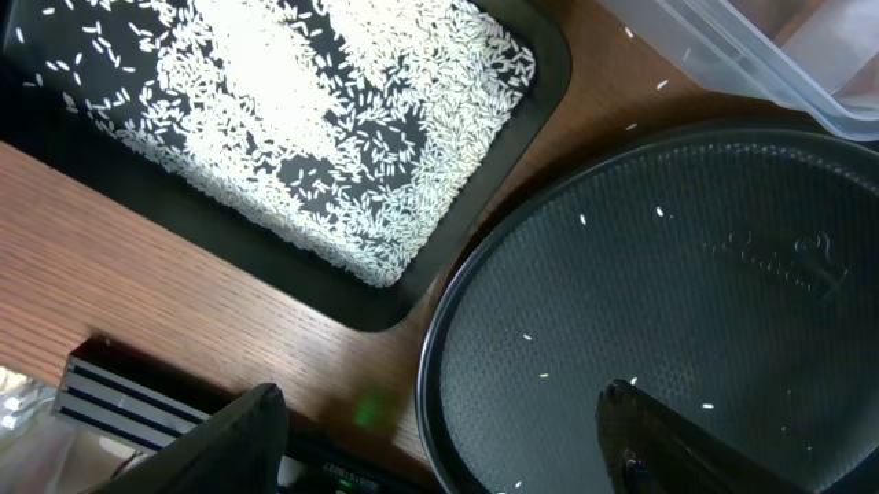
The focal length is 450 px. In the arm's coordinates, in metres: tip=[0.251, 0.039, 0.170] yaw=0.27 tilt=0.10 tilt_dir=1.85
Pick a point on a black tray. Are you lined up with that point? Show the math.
Black tray: at (52, 135)
Where the gripper would land: (441, 198)
Error right in the image ≈ -0.211 m
Error up in the image ≈ 0.036 m
Image right, in the arm's axes = (cos(yaw), sin(yaw)) = (cos(0.27), sin(0.27)) = (0.964, 0.267)
Image up, in the arm's axes = (-sin(yaw), cos(yaw)) = (-0.267, 0.964)
Move = error right × image right + error up × image up = -0.211 × (0.964, 0.267) + 0.036 × (-0.267, 0.964) = (-0.213, -0.022) m
Goal = tip + move = (0.251, 0.039) + (-0.213, -0.022) = (0.038, 0.017) m
Length of the move = √((-0.213)² + (-0.022)²) = 0.214 m
Lined up (within 0.02 m)? 0.214 ≥ 0.02, so no
